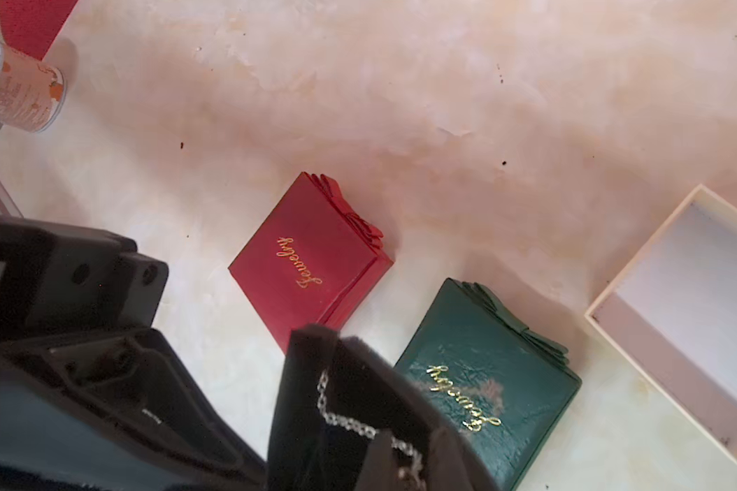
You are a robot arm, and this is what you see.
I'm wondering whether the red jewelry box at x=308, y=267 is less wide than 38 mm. no
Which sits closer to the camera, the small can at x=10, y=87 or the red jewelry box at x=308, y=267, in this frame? the red jewelry box
